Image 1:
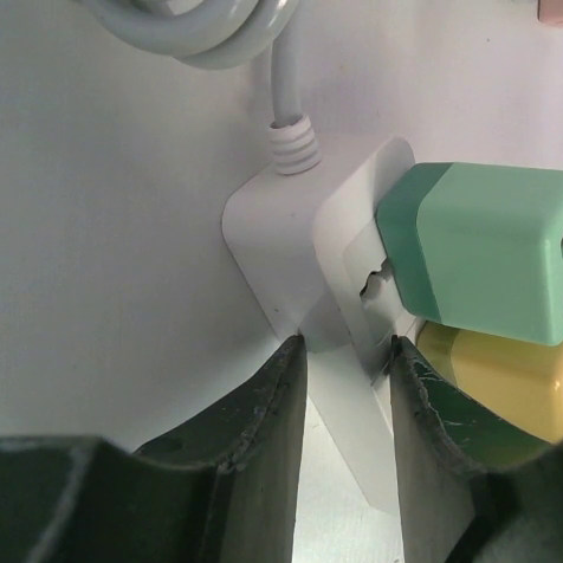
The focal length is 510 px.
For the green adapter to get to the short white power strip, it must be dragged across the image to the left.
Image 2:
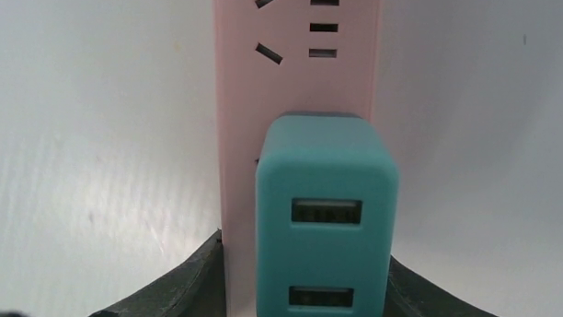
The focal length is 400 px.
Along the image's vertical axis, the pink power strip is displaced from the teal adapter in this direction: up.
